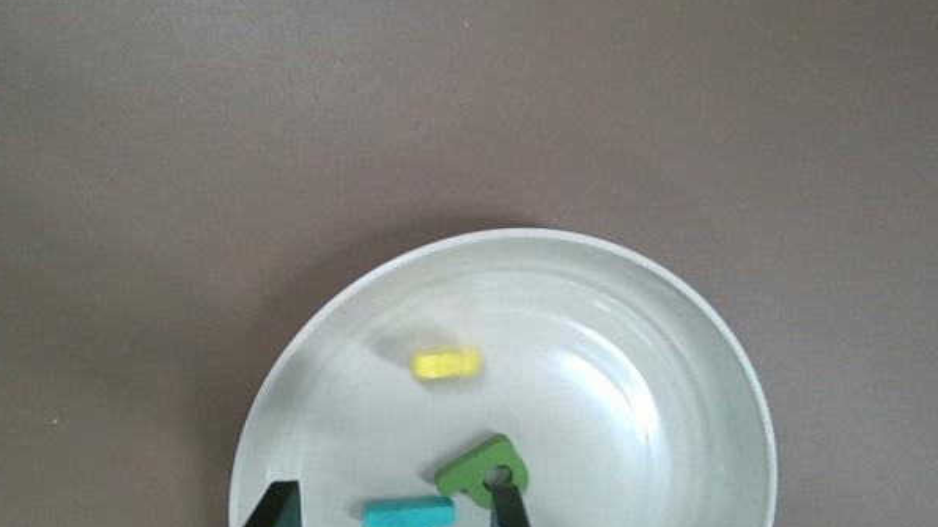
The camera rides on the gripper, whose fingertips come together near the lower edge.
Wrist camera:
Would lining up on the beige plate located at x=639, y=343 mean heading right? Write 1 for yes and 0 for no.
1
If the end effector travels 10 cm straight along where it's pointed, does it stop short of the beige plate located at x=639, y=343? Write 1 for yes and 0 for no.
0
